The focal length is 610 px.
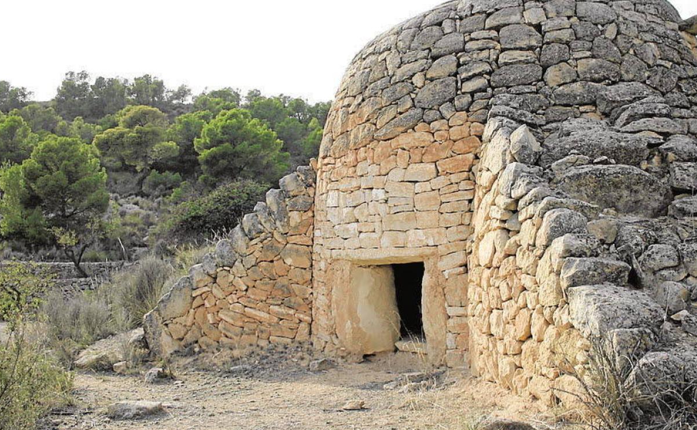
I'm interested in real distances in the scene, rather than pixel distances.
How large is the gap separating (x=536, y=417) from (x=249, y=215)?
426cm

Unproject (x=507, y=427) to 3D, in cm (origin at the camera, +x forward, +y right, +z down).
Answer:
(314, 82, 110)

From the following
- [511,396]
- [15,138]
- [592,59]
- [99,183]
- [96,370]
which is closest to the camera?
[511,396]

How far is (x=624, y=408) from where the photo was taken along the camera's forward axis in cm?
301

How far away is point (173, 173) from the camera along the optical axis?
23.5 meters

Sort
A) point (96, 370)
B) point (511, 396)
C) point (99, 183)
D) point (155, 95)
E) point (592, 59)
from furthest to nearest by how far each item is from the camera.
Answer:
point (155, 95), point (99, 183), point (96, 370), point (592, 59), point (511, 396)

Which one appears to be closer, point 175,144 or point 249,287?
point 249,287

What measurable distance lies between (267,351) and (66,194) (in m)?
12.7

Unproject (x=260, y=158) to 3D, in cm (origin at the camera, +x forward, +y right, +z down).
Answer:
(1972, -286, -182)

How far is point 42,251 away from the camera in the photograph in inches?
649

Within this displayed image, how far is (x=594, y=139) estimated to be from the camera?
4.90m

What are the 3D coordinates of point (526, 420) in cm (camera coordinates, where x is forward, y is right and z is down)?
(346, 102, 117)

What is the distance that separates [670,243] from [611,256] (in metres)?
0.52

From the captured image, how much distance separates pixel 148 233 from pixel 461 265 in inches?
559

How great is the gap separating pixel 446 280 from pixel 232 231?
2.77 m

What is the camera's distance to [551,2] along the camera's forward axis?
5583mm

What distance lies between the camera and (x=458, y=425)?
346 cm

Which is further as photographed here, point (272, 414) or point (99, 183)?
point (99, 183)

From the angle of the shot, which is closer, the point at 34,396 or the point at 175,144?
the point at 34,396

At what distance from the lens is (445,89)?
562 centimetres

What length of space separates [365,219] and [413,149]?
840 mm

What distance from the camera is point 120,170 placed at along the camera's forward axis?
946 inches

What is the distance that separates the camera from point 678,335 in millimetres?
3403
